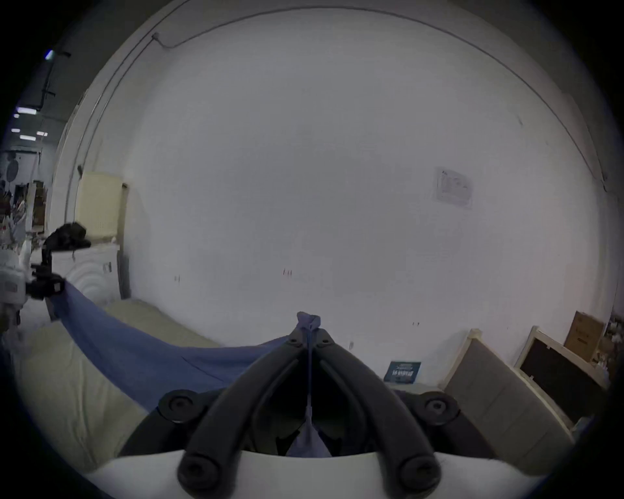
* **true distance the surface at (378, 192) to the surface at (384, 100):** 473 mm
* **camera range to the surface at (329, 106):** 659 mm
* **the surface at (399, 335) depth value:** 706 mm
* **line length the surface at (386, 205) to the surface at (258, 221):** 522 mm
